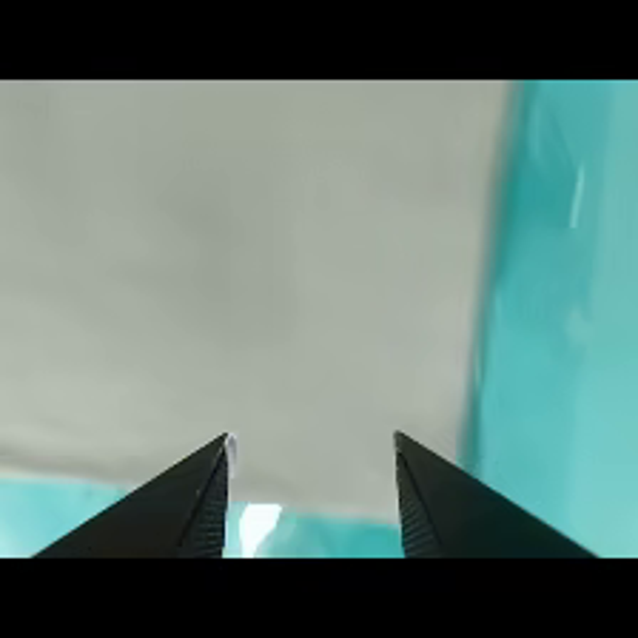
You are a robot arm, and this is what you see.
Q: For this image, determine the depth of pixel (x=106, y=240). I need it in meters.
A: ~0.298 meters.
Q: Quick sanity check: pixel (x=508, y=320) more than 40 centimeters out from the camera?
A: No.
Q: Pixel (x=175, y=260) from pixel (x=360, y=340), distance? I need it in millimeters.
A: ~91 millimeters.
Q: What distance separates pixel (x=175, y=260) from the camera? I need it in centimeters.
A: ~29.5 centimeters.
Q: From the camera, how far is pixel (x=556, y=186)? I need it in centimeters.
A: ~24.8 centimeters.
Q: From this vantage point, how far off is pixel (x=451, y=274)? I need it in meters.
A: ~0.270 meters.
